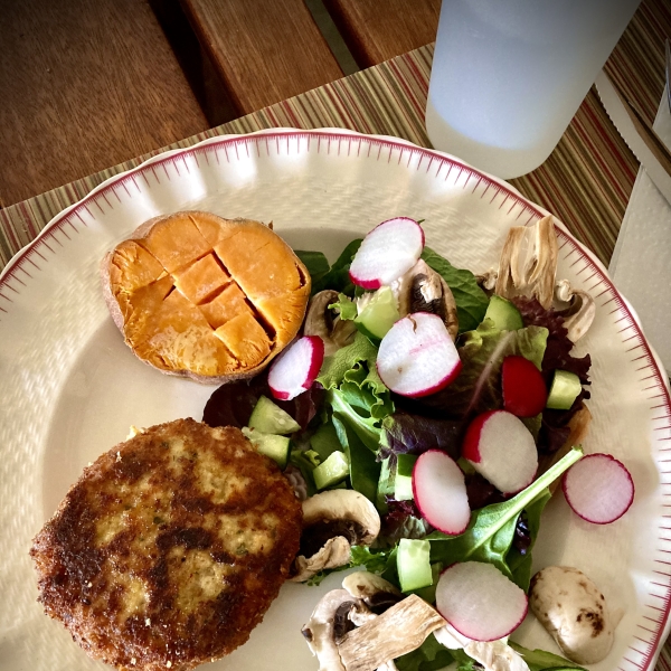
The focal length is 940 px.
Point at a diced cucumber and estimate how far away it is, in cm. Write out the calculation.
Pixel: (378, 313)
Endpoints: (368, 334), (390, 289)
Apparent size = √((390 - 368)² + (334 - 289)²) = 50 px
Physical size ≈ 1.7 cm
Distance = focal length × physical size / apparent size = 940 × 1.7 / 50 = 32.0 cm
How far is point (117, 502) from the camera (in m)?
0.29
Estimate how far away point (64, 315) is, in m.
0.32
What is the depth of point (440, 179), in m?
0.34
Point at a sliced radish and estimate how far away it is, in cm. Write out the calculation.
Pixel: (480, 601)
Endpoints: (438, 580), (521, 621)
Apparent size = √((521 - 438)² + (621 - 580)²) = 93 px
Physical size ≈ 2.8 cm
Distance = focal length × physical size / apparent size = 940 × 2.8 / 93 = 28.3 cm
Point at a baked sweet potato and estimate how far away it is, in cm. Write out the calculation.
Pixel: (206, 294)
Endpoints: (103, 281), (304, 308)
Apparent size = √((304 - 103)² + (308 - 281)²) = 203 px
Physical size ≈ 6.9 cm
Distance = focal length × physical size / apparent size = 940 × 6.9 / 203 = 32.0 cm
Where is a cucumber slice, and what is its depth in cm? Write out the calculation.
Pixel: (272, 418)
Endpoints: (252, 410), (298, 429)
Apparent size = √((298 - 252)² + (429 - 410)²) = 50 px
Physical size ≈ 1.7 cm
Distance = focal length × physical size / apparent size = 940 × 1.7 / 50 = 32.0 cm
